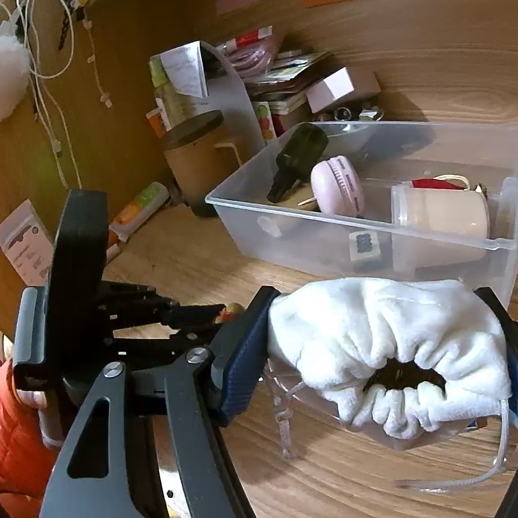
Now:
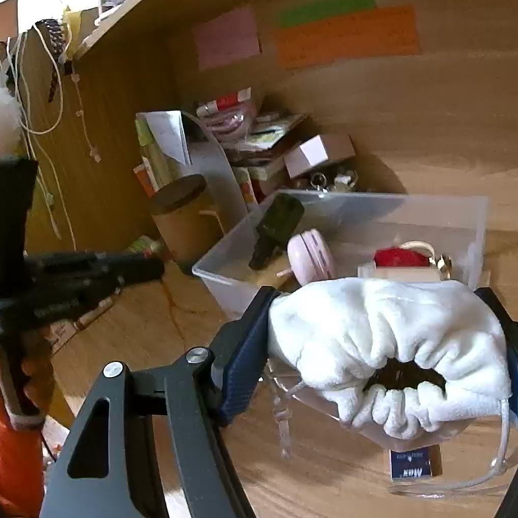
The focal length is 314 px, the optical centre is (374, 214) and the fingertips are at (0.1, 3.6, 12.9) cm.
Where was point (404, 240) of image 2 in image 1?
[436, 173]
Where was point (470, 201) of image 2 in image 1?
[507, 131]
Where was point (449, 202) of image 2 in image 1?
[485, 132]
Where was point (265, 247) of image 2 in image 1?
[285, 179]
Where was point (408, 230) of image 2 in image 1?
[440, 165]
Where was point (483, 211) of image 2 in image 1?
out of view
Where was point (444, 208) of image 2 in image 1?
[480, 138]
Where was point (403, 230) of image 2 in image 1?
[435, 165]
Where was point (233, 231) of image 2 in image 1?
[250, 161]
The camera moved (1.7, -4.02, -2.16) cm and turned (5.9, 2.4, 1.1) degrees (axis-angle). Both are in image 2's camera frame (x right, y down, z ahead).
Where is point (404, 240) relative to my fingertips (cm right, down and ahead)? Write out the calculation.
Match in image 1: (436, 173)
Lens distortion: small
With the camera's turn undone = (436, 173) rotated by (-5.9, -2.4, -1.1) degrees = (422, 205)
Disparity in y = 205 − 240 = -35 px
Pixels from centre = 205 − 214 = -9 px
Depth = (focal length × move down − pixels from centre × move ahead) / disparity = (314 × (-4.02) − (-9) × (-2.16)) / (-35) = (-1262.28 − 19.44) / (-35) = -1281.72 / (-35) = 36.6 cm
Right of the camera = (x − centre x) × depth / focal length = (404 − 374) × 36.6 / 314 = 3.5 cm
Down from the camera = (y − centre y) × depth / focal length = (240 − 214) × 36.6 / 314 = 3.0 cm
Offset = (right, down, depth) − fingertips = (3.5, 3.0, 36.6) − (0.1, 3.6, 12.9) = (3.4, -0.6, 23.7) cm
Between the fingers? no
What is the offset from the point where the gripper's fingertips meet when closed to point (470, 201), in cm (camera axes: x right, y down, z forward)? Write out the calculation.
Match in image 1: (507, 131)
Lens distortion: too large to triangulate
Depth ≈ 30.1 cm
Right of the camera ≈ 9.6 cm
Down from the camera ≈ -1.2 cm
Offset = (right, down, depth) − fingertips = (9.6, -1.2, 30.1) − (0.1, 3.6, 12.9) = (9.5, -4.8, 17.2) cm
Between the fingers? no
